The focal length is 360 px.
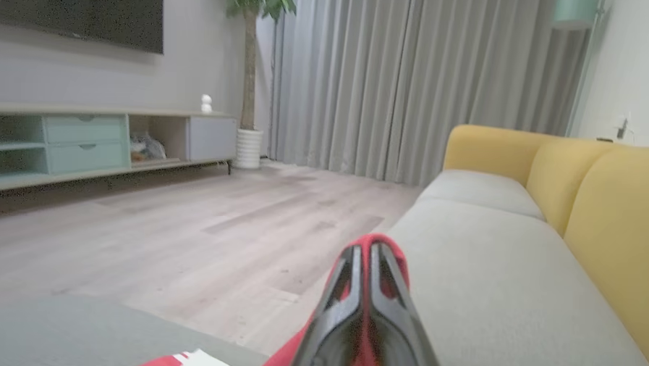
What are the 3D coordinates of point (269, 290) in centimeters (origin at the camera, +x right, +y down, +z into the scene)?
(-20.0, 39.1, 129.2)

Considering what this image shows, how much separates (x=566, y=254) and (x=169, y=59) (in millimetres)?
2864

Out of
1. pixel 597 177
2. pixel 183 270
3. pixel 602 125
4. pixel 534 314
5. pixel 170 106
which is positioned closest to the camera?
pixel 534 314

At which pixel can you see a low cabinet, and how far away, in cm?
(43,144), 185.2 cm

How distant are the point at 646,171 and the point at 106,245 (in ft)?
6.17

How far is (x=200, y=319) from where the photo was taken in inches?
42.67

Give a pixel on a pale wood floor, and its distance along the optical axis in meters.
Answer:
[153,241], 1.643 meters

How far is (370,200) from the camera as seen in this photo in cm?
277.9

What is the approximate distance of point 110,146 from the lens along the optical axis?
216.2 cm

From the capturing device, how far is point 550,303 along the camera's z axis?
607 millimetres

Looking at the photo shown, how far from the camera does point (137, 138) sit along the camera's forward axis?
102.03 inches

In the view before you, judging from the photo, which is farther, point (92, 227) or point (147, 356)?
point (92, 227)

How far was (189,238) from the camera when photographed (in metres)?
1.70

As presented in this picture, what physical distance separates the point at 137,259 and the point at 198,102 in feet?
6.46

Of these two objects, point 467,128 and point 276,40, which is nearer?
point 467,128

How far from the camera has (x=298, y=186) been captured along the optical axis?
2996 millimetres

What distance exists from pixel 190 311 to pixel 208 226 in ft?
2.63

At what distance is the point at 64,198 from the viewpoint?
2.11m

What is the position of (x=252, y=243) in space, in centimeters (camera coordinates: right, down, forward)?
(-34.1, 28.8, 172.0)
